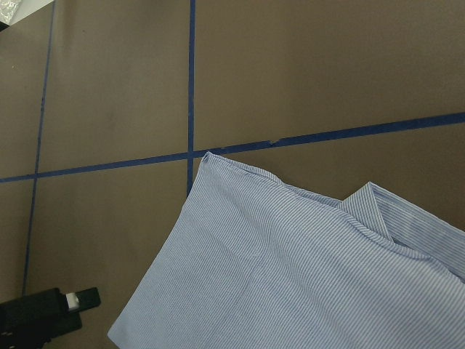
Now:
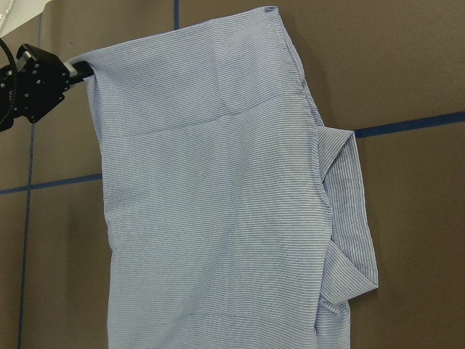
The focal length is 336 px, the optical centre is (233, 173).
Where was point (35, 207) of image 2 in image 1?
[41, 195]
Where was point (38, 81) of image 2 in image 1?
moved
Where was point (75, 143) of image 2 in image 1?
[84, 131]
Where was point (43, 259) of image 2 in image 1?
[47, 247]
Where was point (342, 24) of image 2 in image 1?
[363, 13]
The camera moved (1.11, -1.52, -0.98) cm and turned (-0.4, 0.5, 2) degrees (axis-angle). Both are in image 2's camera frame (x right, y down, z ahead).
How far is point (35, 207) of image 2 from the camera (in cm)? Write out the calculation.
In image 1: (41, 195)
Lens distortion: small
Corrected for the turn = (41, 195) rotated by (0.4, -0.5, -2) degrees = (38, 200)
Disparity in y = 200 − 207 = -7 px, too small to triangulate
Depth by eye ≈ 66.2 cm
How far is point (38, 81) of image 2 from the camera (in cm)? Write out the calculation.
In image 1: it moved, so can't triangulate
Depth by eye ≈ 42.6 cm
